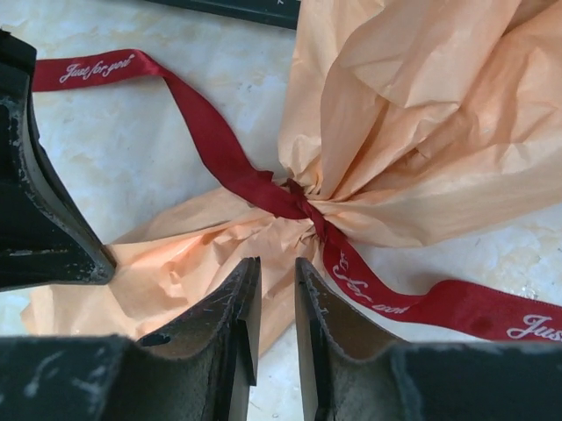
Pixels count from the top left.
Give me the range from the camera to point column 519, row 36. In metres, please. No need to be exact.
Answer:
0.13
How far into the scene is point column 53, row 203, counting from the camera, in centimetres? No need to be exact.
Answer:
16
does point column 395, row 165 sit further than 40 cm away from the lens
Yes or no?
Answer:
no
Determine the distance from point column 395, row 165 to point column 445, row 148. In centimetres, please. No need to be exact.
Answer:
2
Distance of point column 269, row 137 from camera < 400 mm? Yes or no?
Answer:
yes
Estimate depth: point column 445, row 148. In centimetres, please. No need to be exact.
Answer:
16
